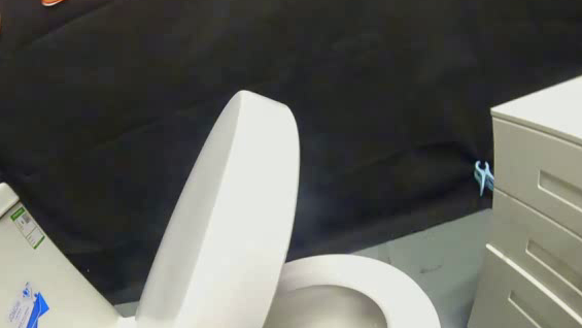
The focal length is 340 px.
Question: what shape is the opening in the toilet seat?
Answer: It looks rounded, like an oval.

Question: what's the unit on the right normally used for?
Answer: It's a set of drawers, used for storing things.

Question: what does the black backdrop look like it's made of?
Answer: Some kind of fabric

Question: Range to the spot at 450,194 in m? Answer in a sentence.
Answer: Looking through the camera, the spot at 450,194 is about 1.298 meters away.

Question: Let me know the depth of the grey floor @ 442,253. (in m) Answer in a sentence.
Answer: From the lens, the grey floor @ 442,253 is about 1.068 meters away.

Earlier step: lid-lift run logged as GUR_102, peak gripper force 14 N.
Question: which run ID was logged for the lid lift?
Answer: The lid-lift run was logged as GUR_102.

